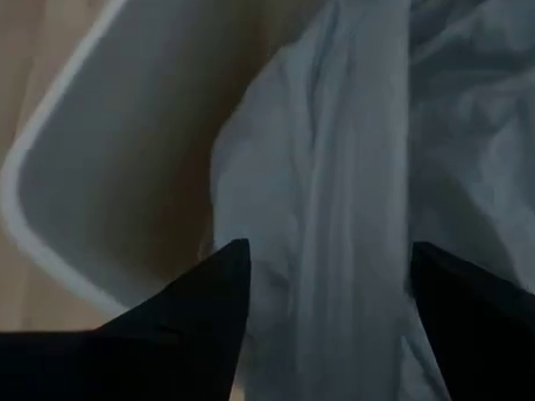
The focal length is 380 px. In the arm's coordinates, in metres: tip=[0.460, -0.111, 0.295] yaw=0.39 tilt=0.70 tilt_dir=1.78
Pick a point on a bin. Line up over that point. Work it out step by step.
Bin: at (105, 206)
Going straight down, the gripper lands at: (259, 303)
Offset right in the picture ~ -0.083 m
Offset up in the picture ~ 0.029 m
Picture right, in the arm's axes = (cos(yaw), sin(yaw)) = (cos(0.39), sin(0.39)) = (0.925, 0.380)
Picture up, in the arm's axes = (-sin(yaw), cos(yaw)) = (-0.380, 0.925)
Move = offset right * picture right + offset up * picture up = -0.083 * (0.925, 0.380) + 0.029 * (-0.380, 0.925) = (-0.088, -0.005) m
Goal = tip + move = (0.460, -0.111) + (-0.088, -0.005) = (0.372, -0.116) m
Distance to move = sqrt((-0.088)**2 + (-0.005)**2) = 0.088 m
Lined up before the move (within 0.02 m)? 0.088 >= 0.02, so no
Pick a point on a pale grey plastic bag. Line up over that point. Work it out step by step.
Pale grey plastic bag: at (442, 125)
Going straight down, the gripper lands at: (259, 303)
Offset right in the picture ~ 0.056 m
Offset up in the picture ~ 0.060 m
Picture right, in the arm's axes = (cos(yaw), sin(yaw)) = (cos(0.39), sin(0.39)) = (0.925, 0.380)
Picture up, in the arm's axes = (-sin(yaw), cos(yaw)) = (-0.380, 0.925)
Move = offset right * picture right + offset up * picture up = 0.056 * (0.925, 0.380) + 0.060 * (-0.380, 0.925) = (0.029, 0.077) m
Goal = tip + move = (0.460, -0.111) + (0.029, 0.077) = (0.489, -0.034) m
Distance to move = sqrt(0.029**2 + 0.077**2) = 0.082 m
Lined up before the move (within 0.02 m)? 0.082 >= 0.02, so no
